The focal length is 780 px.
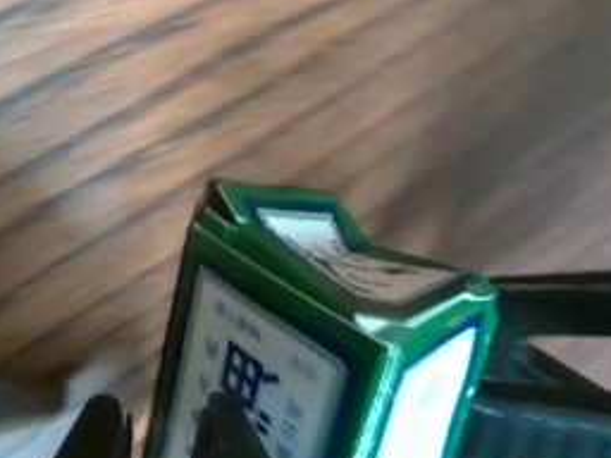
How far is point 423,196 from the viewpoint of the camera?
136mm

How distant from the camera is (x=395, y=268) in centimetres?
10.2

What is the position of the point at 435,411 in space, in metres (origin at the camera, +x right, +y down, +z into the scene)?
(0.015, 0.022, 0.099)

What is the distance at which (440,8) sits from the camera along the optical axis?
4.56 inches

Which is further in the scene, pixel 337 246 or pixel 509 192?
pixel 509 192

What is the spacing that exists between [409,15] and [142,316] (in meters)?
0.06

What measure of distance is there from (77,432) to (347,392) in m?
0.03

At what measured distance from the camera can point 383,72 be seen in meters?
0.11

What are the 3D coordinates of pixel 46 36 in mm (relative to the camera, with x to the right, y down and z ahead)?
(-25, -19, 73)

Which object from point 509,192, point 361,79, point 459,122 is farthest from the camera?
point 509,192

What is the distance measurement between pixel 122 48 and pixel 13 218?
22 mm

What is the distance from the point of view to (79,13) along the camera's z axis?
0.243 ft

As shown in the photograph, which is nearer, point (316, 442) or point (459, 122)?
point (316, 442)

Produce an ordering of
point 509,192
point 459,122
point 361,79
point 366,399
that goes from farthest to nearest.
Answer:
point 509,192
point 459,122
point 361,79
point 366,399

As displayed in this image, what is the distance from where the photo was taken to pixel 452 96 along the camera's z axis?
0.13 meters

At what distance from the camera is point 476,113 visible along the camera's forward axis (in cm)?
13.5

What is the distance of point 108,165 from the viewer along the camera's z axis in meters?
0.09

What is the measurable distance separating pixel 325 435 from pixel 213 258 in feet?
0.08

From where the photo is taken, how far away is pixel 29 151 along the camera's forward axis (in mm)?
77

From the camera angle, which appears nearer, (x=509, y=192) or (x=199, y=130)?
(x=199, y=130)

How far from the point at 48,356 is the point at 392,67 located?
0.06 metres

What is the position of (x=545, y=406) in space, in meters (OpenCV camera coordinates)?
(0.030, 0.023, 0.112)

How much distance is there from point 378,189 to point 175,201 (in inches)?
1.59
